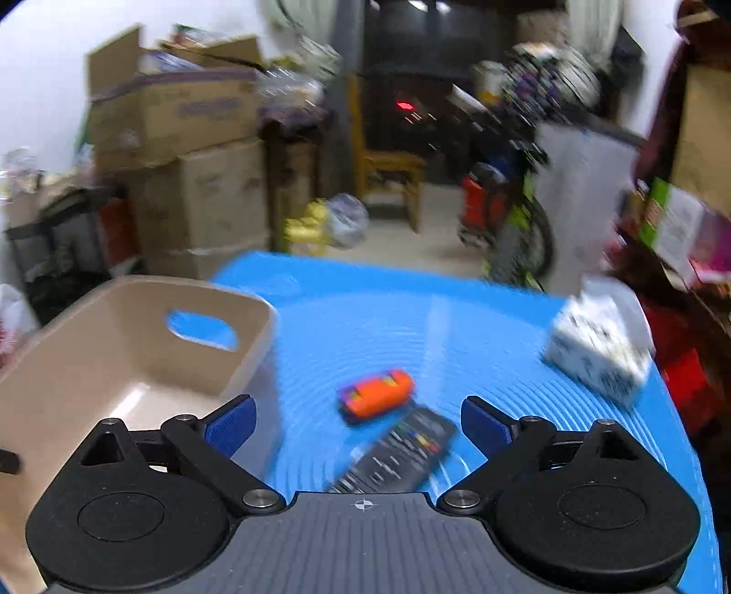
Question: Which sits further from the lens, the blue tabletop at (457, 329) or the dark remote control at (398, 453)?
Answer: the blue tabletop

Question: Tell me the distance from the camera to the orange block at (376, 395). Answer in cm.
Answer: roughly 30.2 centimeters

Question: From where the camera stands, is point (416, 311) or point (363, 179) closer?
Answer: point (416, 311)

Question: What is the depth value of point (170, 401)? Answer in cm.
Answer: roughly 30.0 centimeters

Question: Estimate depth: point (261, 282). Answer in cm.
Answer: roughly 50.4 centimeters

Question: What distance is point (380, 417) from the camera at? Answer in cm.
Answer: roughly 30.6 centimeters

Question: Report the depth value at point (597, 258). Answer in cm.
Answer: roughly 116.1 centimeters

Question: What depth would a depth sensor at the camera report for point (298, 106)? Answer in cm.
Answer: roughly 114.6 centimeters

